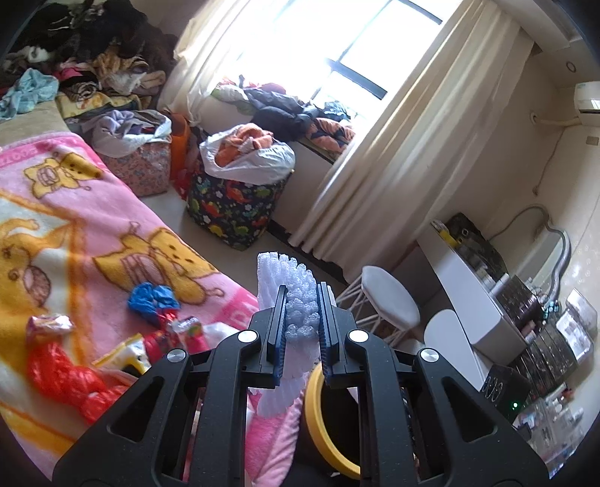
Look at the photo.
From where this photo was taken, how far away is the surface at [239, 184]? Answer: 106.7 centimetres
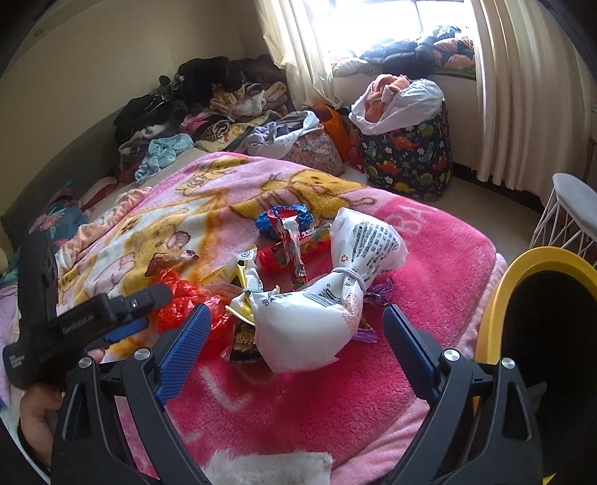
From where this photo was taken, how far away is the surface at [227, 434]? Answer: 12.8 centimetres
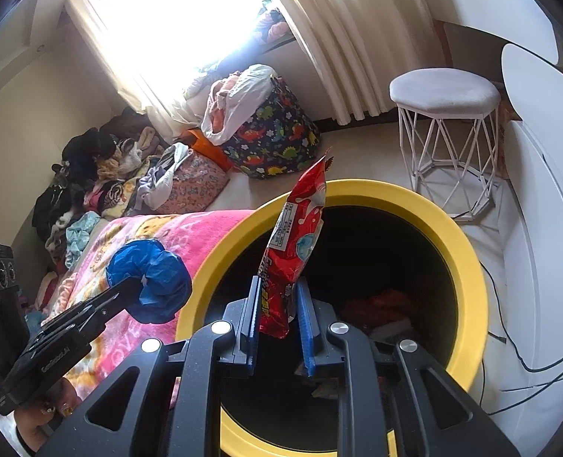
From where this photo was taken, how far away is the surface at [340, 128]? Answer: 129.9 centimetres
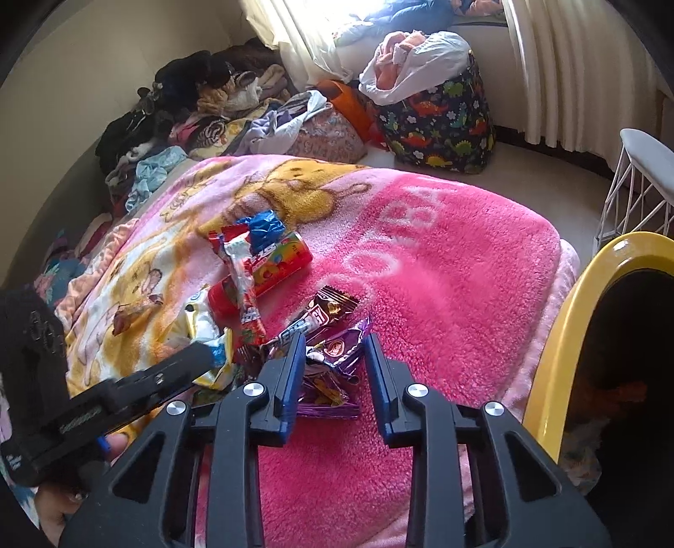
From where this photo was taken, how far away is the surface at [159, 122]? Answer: 108.0 centimetres
